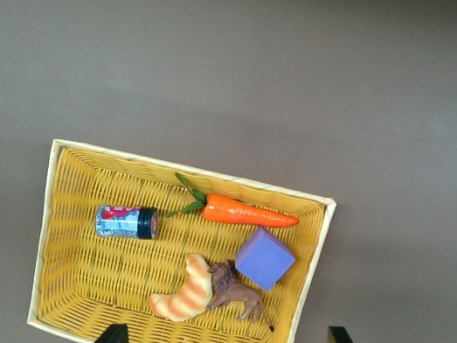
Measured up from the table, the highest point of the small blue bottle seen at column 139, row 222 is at 5.5 cm.
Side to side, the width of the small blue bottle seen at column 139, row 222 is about 4.1 cm.
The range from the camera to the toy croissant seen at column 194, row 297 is 50.6 cm.
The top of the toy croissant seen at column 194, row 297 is 3.8 cm above the table.
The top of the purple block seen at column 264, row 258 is 6.5 cm above the table.
